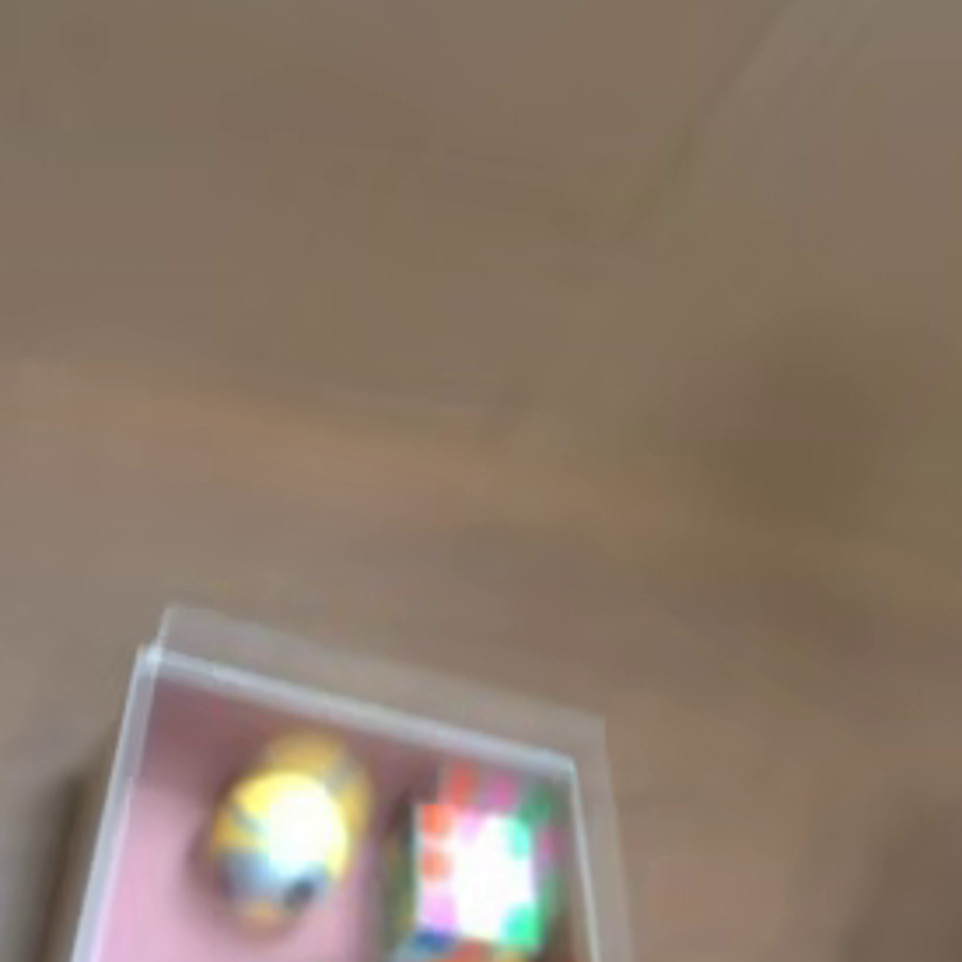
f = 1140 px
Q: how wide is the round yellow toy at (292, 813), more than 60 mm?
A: yes
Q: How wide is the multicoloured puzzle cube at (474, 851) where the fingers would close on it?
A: Somewhere near 70 mm.
